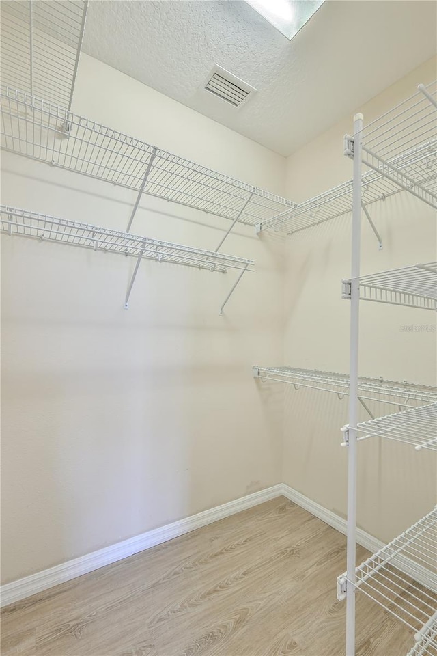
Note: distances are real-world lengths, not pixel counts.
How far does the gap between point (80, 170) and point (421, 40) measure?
1.68 m

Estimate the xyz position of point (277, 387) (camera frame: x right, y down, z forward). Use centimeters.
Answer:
(43, 43, 216)

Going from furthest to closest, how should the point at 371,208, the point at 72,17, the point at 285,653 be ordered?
the point at 371,208 → the point at 72,17 → the point at 285,653

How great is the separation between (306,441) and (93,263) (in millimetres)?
1708

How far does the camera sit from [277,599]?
1303 mm

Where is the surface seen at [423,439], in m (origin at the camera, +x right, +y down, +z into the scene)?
(0.67, 0.37, 0.98)

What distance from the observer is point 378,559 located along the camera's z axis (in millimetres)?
1571

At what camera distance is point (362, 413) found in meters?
1.68

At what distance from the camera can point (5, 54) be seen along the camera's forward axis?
1277mm

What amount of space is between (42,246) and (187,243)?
75 centimetres

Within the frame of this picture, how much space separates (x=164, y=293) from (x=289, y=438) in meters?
1.36

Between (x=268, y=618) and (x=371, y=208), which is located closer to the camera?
(x=268, y=618)

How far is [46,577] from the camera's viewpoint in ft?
4.34

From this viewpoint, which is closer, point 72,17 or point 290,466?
point 72,17

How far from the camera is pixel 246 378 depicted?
6.59 feet

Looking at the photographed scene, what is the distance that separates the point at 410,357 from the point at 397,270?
2.73 ft

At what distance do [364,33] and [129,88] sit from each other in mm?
1151

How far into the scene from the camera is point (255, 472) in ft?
6.68

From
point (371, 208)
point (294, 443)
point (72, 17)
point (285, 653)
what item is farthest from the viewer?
point (294, 443)

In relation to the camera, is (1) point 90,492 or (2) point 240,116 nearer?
(1) point 90,492

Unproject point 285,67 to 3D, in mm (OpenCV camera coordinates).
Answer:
(336, -1310, 1507)

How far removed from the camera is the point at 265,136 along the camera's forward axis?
2.01 m

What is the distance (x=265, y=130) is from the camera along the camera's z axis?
1955 mm
